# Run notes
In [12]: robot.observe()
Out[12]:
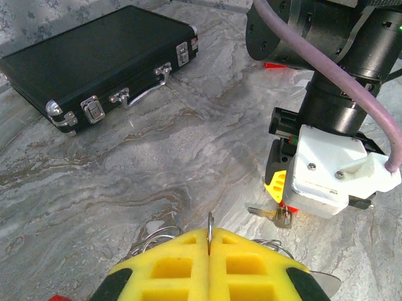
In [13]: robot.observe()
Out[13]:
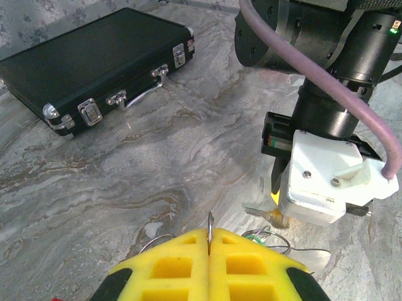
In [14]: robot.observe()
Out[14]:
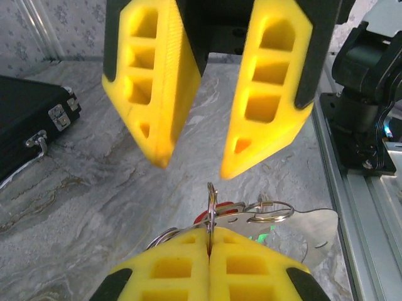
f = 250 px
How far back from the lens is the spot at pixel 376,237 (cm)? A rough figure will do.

27

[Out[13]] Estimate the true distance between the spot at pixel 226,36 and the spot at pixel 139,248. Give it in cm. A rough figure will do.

50

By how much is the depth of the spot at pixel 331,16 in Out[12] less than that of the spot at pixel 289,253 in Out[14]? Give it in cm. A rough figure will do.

10

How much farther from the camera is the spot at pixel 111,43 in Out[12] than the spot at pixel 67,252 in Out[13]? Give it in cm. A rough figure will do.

15

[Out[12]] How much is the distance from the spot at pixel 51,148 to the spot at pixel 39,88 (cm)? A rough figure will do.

9

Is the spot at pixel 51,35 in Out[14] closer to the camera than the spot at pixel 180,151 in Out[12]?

Nope.

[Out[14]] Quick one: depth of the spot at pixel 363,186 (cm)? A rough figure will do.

32

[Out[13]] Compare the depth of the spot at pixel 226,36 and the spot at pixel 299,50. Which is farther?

spot at pixel 226,36

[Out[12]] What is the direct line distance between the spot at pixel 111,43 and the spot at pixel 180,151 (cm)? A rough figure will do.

24

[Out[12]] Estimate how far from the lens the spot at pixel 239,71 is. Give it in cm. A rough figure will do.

48

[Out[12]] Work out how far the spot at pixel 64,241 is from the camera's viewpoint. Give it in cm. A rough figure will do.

28

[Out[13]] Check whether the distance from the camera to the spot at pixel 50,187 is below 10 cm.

Nope.

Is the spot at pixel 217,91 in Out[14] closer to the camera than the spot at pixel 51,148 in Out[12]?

Nope.

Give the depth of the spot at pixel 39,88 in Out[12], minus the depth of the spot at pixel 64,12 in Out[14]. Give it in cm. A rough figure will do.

-32

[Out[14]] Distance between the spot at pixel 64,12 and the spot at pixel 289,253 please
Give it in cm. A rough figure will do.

81

